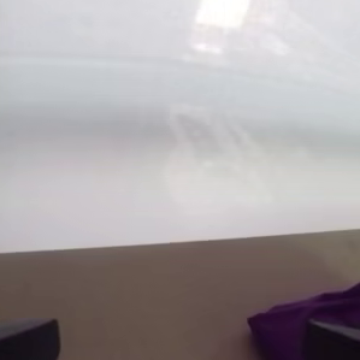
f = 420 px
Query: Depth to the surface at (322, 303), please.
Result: 55.2 cm
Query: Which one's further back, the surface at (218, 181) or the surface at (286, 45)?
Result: the surface at (218, 181)
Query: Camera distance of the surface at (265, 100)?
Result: 69.7 cm
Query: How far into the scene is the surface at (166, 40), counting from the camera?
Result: 58.0 cm
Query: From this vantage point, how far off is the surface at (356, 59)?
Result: 69.4 cm
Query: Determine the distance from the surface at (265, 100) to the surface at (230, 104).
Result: 6.6 cm
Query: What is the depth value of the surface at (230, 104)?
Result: 68.1 cm
